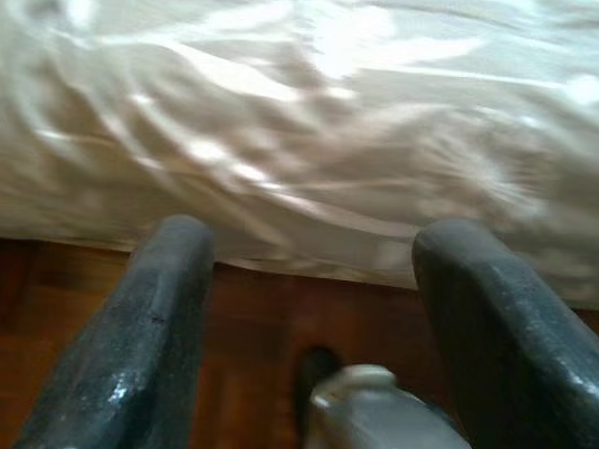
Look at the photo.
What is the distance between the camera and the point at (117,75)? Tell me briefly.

About 0.256m.

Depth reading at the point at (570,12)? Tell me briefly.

0.269m.

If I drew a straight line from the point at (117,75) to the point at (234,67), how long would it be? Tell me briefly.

Looks like 0.068m.

